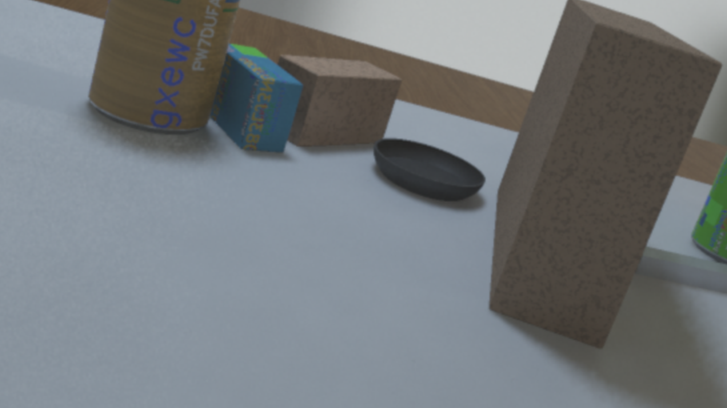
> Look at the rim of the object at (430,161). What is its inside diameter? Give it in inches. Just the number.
2.7
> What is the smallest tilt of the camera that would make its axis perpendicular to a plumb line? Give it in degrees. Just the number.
20
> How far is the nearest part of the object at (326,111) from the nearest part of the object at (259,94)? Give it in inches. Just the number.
0.2
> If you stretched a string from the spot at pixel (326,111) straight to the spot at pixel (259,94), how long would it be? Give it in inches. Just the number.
2.3
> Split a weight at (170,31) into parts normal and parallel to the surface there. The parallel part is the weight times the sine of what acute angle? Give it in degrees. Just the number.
90
